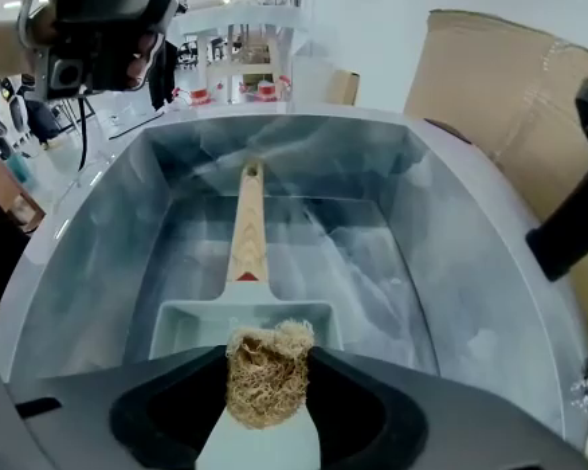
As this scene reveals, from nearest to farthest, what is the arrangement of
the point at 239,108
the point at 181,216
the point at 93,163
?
the point at 93,163
the point at 239,108
the point at 181,216

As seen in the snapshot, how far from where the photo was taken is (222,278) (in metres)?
0.21

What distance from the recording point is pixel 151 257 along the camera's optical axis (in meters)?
0.22

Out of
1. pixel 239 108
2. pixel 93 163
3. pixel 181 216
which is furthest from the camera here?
pixel 181 216

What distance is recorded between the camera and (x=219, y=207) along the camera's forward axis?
11.15 inches

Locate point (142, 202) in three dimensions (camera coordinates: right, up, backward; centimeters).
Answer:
(-18.1, 4.3, -20.5)

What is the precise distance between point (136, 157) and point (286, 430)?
318mm

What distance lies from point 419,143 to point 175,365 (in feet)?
0.98

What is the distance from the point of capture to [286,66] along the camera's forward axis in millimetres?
828

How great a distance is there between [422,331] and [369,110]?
286mm

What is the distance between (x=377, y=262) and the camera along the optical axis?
0.26 metres

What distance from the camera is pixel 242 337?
0.284 feet

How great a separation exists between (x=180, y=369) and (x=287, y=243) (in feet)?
0.69

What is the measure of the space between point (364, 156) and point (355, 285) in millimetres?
173

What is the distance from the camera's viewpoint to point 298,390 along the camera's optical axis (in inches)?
3.27

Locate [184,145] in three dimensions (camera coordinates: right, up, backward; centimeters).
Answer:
(-13.7, 11.7, -22.7)

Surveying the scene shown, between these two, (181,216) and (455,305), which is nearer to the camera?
(455,305)

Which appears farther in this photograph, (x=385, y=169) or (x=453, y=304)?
(x=385, y=169)

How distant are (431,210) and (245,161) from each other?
0.23 metres

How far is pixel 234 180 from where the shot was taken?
0.28 m

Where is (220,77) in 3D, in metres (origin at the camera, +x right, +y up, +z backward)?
(-0.393, 0.914, -0.962)

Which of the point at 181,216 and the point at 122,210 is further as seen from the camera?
the point at 181,216

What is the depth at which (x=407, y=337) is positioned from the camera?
0.646 feet
